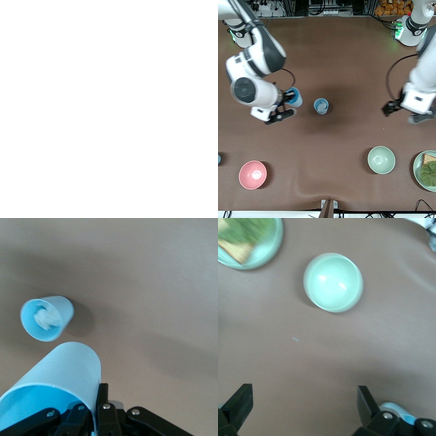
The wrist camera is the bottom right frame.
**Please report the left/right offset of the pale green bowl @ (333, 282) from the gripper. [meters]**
Right 0.054m

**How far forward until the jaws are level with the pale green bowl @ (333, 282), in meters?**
0.324m

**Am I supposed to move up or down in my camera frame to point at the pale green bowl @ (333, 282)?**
Up

